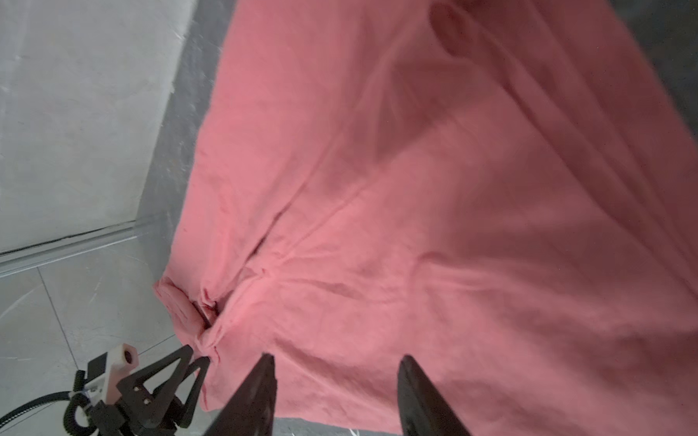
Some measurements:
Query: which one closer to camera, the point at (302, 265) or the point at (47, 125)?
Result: Measured from the camera, the closer of the point at (302, 265) and the point at (47, 125) is the point at (302, 265).
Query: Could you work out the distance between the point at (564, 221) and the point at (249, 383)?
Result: The distance separating the point at (564, 221) and the point at (249, 383) is roughly 11.0 cm.
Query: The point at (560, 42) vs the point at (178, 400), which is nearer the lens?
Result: Of the two, the point at (560, 42) and the point at (178, 400), the one nearest the camera is the point at (560, 42).
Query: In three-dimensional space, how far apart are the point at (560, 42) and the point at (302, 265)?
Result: The point at (302, 265) lies at a distance from the point at (560, 42) of about 15.9 cm.
